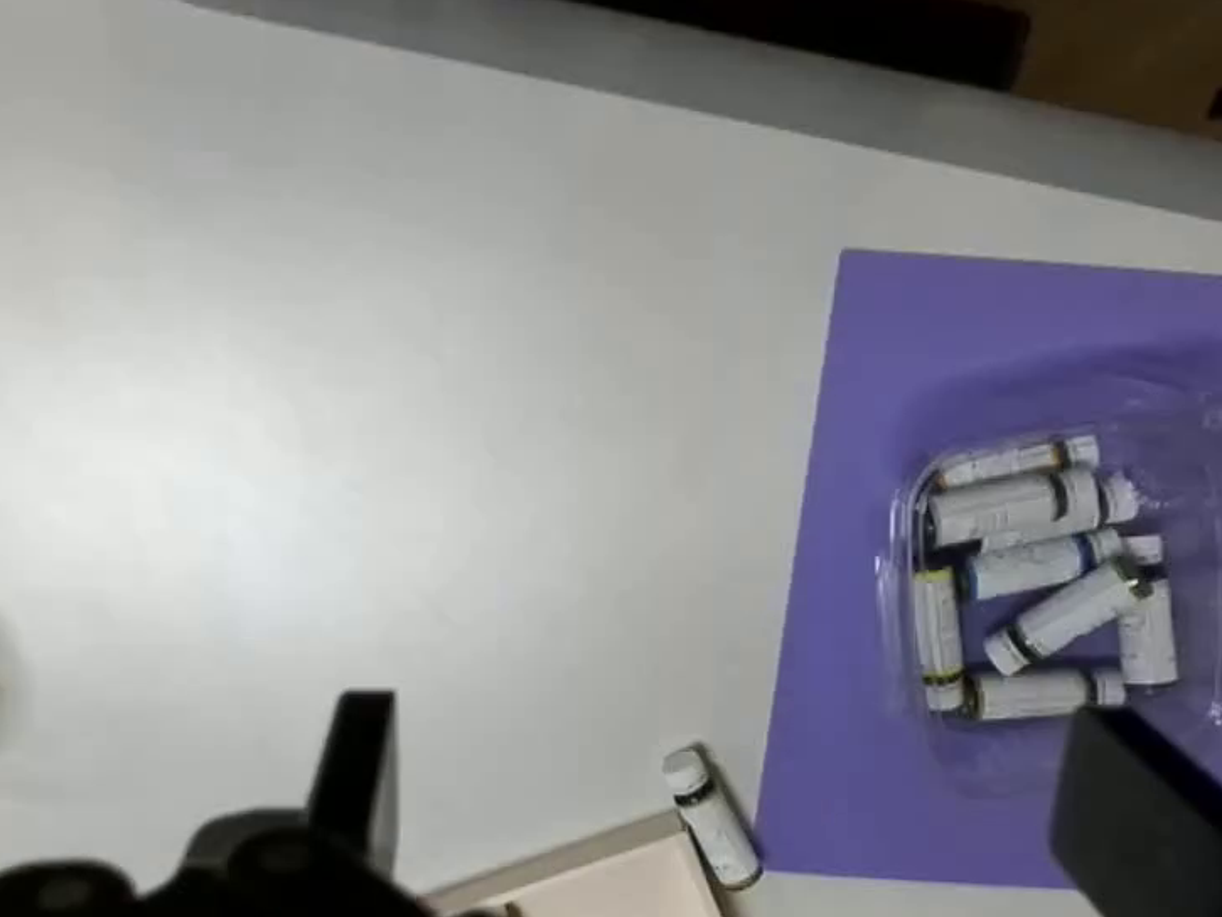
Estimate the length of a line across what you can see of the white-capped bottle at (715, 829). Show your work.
True size: about 8.1 cm
Opposite edges: (675, 752), (746, 886)
Size in pixels = sqrt((746 - 675)^2 + (886 - 752)^2) = 152 px
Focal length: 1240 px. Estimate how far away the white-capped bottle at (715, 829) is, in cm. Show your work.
Depth = focal length * true size / size in pixels = 1240 * 8.1 / 152 = 66.1 cm
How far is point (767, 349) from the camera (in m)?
0.594
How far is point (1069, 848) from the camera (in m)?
0.155
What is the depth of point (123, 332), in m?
0.589
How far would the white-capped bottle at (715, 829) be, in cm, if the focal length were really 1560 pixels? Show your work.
Depth = focal length * true size / size in pixels = 1560 * 8.1 / 152 = 83.1 cm
